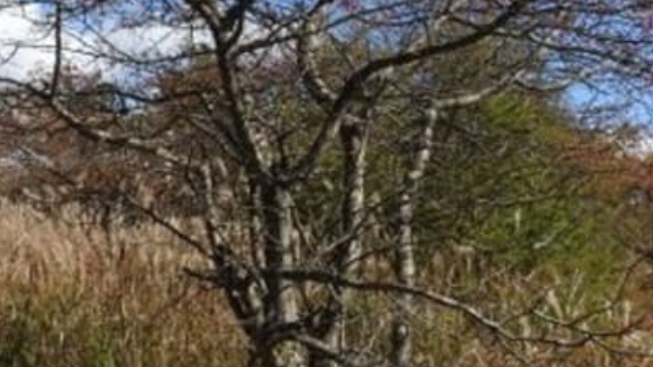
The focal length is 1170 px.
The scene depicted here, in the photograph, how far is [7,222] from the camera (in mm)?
6153

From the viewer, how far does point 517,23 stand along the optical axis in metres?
2.85

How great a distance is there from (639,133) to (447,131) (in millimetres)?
936

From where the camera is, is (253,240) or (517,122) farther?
(517,122)

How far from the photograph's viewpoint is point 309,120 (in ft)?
10.6

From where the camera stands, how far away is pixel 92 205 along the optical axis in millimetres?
5157

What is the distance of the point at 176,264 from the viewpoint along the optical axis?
5034 mm

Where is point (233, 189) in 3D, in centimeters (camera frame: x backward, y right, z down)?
(-313, -25, 2)

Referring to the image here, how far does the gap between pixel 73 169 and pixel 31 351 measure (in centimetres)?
84

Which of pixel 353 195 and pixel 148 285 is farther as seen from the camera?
pixel 148 285

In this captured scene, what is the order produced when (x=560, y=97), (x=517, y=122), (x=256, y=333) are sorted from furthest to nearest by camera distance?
(x=517, y=122) > (x=560, y=97) > (x=256, y=333)

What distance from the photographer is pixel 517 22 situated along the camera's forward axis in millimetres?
2845

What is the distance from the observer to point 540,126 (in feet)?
15.0

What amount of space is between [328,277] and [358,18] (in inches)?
25.7

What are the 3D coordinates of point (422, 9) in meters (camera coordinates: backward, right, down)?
(-2.95, 0.24, -0.44)

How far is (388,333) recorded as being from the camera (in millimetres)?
3754

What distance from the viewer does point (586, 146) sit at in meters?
3.88

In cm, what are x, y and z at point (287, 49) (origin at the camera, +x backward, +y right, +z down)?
(-303, -10, -35)

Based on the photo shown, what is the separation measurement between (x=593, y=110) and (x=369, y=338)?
3.46ft

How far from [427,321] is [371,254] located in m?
0.23

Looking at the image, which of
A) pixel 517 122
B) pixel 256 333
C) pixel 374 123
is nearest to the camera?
pixel 256 333

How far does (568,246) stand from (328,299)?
14.0 feet
